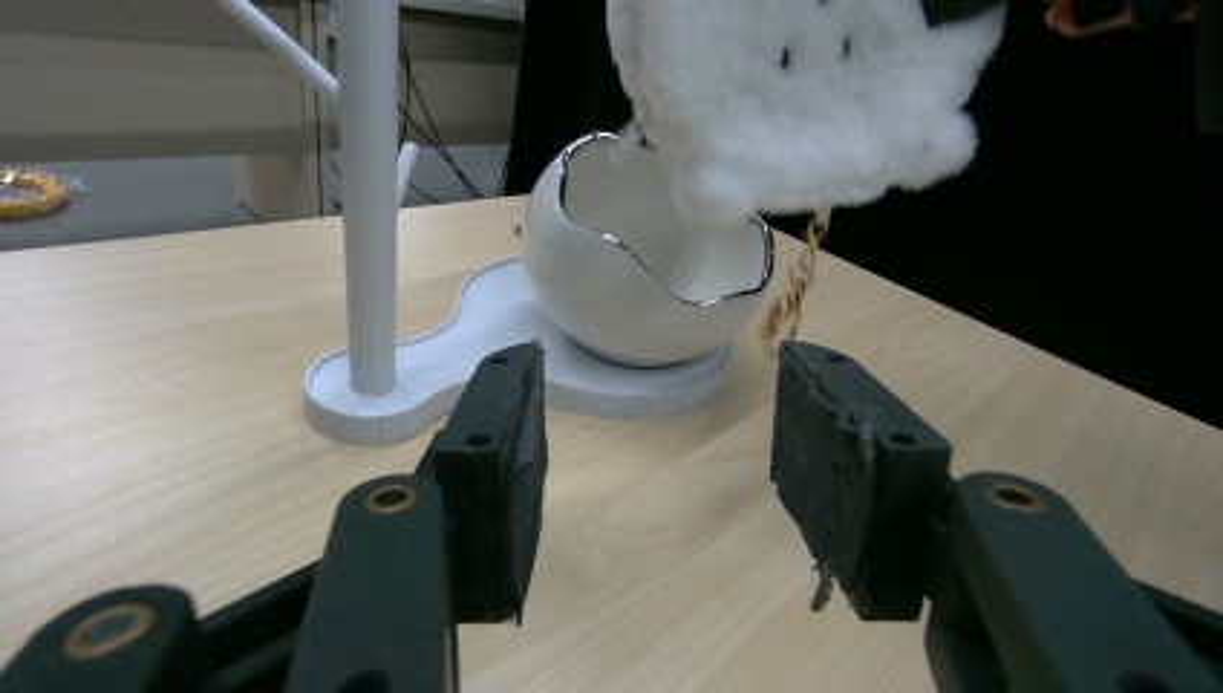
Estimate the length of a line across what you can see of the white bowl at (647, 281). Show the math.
Physical size ≈ 12.4 cm
Edges: (532, 195), (741, 327)
Apparent size = √((741 − 532)² + (327 − 195)²) = 247 px
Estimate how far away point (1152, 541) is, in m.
0.32
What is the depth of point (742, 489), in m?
0.29
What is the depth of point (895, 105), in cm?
22.4
